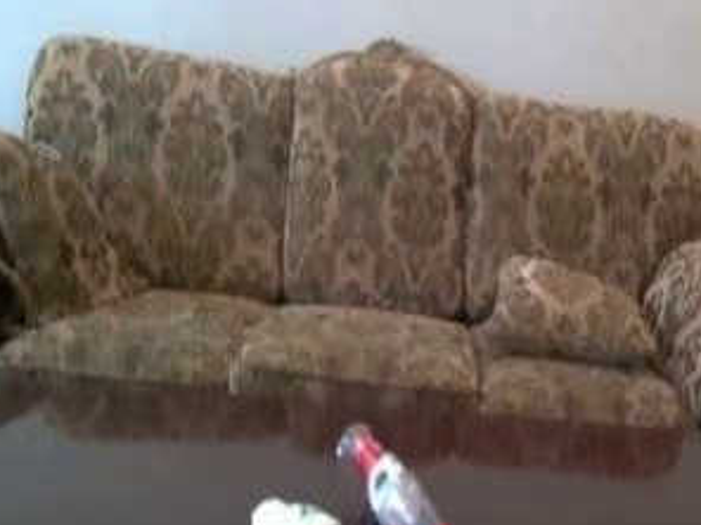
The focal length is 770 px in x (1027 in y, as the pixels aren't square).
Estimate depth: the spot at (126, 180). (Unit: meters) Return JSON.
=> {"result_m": 2.382}
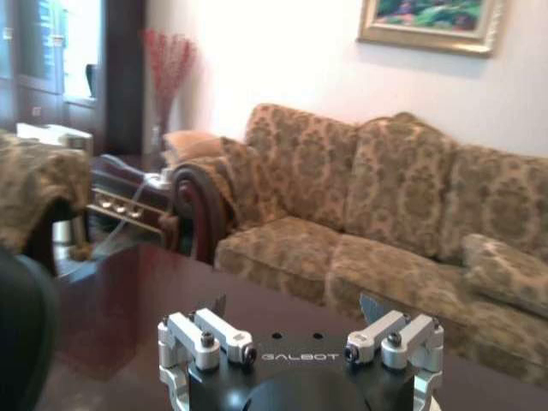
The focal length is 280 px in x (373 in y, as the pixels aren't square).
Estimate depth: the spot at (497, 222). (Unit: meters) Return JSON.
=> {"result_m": 1.476}
